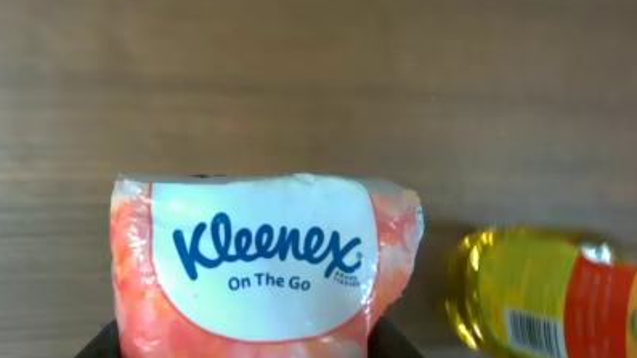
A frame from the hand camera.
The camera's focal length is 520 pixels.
[INFO] dist the orange-and-white Kleenex tissue pack at (260, 299) to pixel (514, 349): 17.8 centimeters.
[INFO] depth to the orange-and-white Kleenex tissue pack at (260, 299): 8.1 centimeters.
[INFO] pixel (236, 18) depth (from camera): 24.8 centimeters.
[INFO] pixel (634, 243) distance from pixel (214, 211): 29.4 centimeters.
[INFO] dist pixel (164, 31) to pixel (382, 53): 11.0 centimeters.
